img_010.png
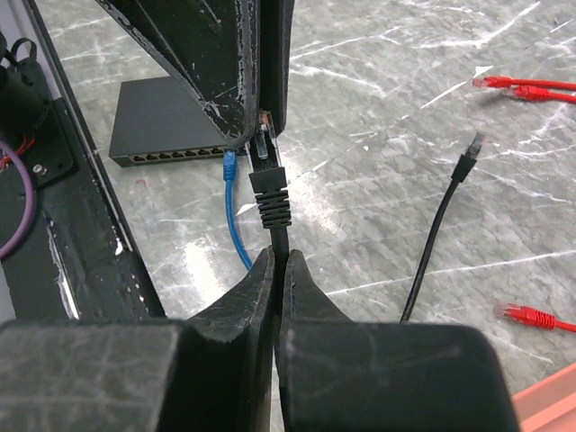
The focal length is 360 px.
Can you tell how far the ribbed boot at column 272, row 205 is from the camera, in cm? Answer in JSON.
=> {"estimate_cm": 13.3}
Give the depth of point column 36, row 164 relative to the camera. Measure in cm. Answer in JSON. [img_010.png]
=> {"estimate_cm": 39.8}
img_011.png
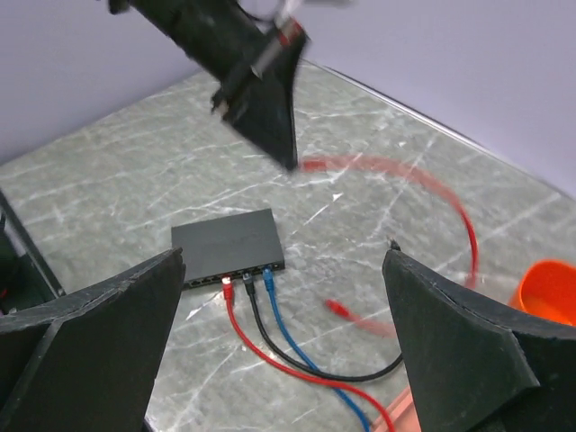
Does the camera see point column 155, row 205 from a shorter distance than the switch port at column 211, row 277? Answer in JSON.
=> {"estimate": false}
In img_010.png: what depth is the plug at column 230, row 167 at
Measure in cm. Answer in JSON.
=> {"estimate_cm": 36.2}
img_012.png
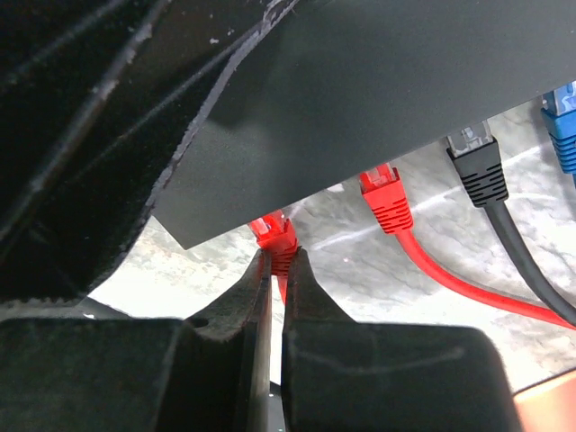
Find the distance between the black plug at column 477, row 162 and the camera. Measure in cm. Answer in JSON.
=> {"estimate_cm": 10.9}
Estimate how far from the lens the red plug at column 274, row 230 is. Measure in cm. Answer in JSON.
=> {"estimate_cm": 13.1}
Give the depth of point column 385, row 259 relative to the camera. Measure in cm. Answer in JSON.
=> {"estimate_cm": 15.6}
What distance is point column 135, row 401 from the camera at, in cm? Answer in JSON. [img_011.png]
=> {"estimate_cm": 10.7}
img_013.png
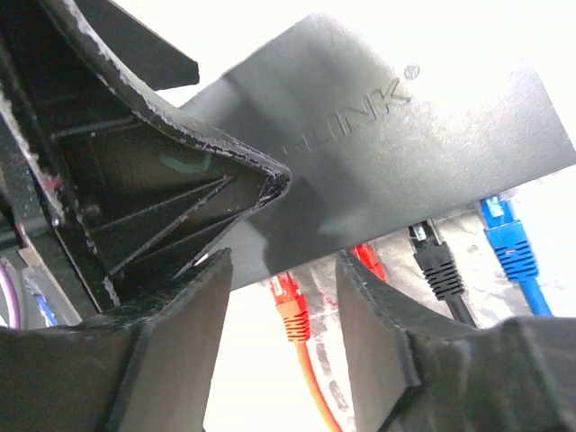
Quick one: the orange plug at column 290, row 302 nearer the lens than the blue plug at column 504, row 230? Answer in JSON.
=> {"estimate": false}
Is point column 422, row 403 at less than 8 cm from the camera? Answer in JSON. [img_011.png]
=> {"estimate": false}
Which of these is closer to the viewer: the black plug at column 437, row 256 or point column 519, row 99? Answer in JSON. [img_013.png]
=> {"estimate": "point column 519, row 99"}
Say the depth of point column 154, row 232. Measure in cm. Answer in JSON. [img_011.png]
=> {"estimate_cm": 57.4}
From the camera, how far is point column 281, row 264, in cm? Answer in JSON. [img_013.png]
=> {"estimate_cm": 16.7}
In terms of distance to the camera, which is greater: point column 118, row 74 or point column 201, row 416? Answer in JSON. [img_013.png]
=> {"estimate": "point column 201, row 416"}
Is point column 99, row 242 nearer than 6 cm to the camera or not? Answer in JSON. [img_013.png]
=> {"estimate": false}
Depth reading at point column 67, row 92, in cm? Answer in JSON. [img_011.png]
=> {"estimate_cm": 71.8}
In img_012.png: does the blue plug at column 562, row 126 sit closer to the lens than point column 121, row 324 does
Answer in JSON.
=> {"estimate": false}
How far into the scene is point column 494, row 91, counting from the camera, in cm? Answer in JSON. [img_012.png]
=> {"estimate_cm": 9.0}
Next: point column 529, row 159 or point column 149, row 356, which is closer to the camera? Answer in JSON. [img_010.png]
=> {"estimate": "point column 149, row 356"}
